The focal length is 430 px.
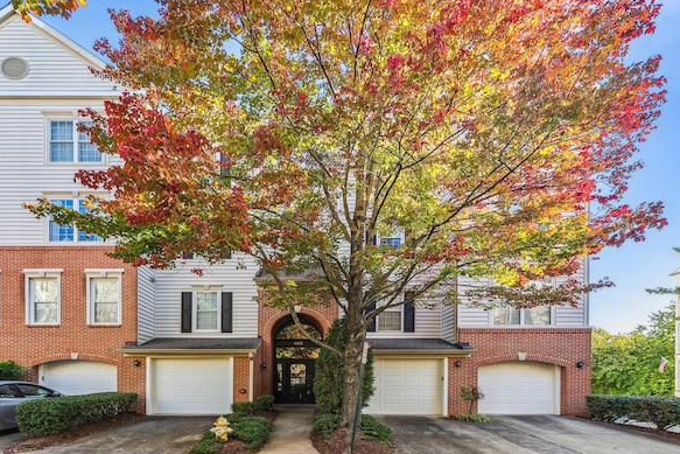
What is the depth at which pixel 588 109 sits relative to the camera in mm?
7266

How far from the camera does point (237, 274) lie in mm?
16736

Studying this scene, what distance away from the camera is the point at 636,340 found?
82.8 ft

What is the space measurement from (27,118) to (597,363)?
27.0m

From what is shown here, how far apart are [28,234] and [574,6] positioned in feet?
56.4

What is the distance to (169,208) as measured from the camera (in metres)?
7.50

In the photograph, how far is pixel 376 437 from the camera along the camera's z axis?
407 inches

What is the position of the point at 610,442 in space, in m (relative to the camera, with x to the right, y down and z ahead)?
(6.92, 5.53, 11.18)

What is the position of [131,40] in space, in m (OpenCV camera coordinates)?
(-3.93, -3.51, 8.15)

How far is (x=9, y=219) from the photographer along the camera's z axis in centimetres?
1503

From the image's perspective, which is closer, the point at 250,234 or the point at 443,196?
the point at 250,234

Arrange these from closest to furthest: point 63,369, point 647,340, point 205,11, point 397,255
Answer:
point 205,11 → point 397,255 → point 63,369 → point 647,340

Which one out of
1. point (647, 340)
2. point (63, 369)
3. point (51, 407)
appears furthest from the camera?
point (647, 340)

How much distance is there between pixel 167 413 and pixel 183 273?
503 centimetres

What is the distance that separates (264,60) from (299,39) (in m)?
0.93

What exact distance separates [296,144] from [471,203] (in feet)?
12.4

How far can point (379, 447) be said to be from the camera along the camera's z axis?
9739 mm

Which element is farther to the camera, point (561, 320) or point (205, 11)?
point (561, 320)

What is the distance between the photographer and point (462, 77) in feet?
25.3

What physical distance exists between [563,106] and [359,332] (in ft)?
20.5

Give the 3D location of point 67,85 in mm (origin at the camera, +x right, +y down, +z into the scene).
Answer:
(-9788, -5055, 15468)

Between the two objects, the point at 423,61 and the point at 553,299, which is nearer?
the point at 423,61

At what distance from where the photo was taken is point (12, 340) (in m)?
14.7
